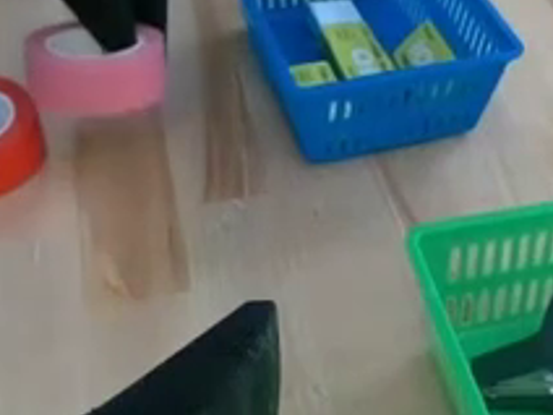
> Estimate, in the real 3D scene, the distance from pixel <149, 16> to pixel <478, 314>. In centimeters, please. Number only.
19.9
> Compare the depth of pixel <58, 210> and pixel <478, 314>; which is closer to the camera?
pixel <478, 314>
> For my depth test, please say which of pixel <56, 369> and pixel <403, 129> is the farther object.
pixel <403, 129>
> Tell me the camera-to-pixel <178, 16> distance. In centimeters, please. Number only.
50.1
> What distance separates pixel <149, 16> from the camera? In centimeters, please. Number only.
39.7
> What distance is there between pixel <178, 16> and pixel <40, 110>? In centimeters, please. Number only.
10.5
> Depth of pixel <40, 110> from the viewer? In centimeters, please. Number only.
44.1
